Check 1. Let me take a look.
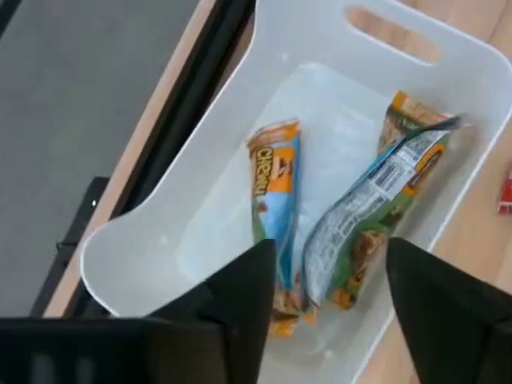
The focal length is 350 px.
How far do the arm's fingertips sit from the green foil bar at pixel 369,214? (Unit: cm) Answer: 8.7 cm
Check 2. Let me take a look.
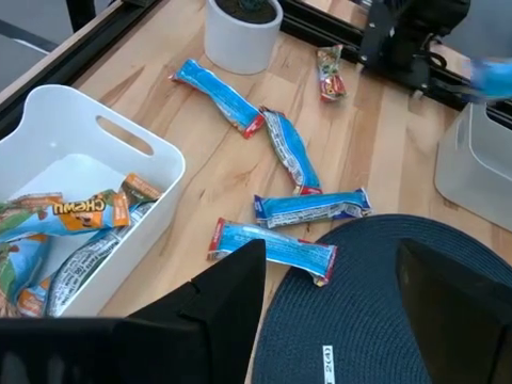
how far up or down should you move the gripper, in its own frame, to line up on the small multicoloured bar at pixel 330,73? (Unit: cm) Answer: 5.2 cm up
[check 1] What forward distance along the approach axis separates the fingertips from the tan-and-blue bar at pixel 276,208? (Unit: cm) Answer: 9.2 cm
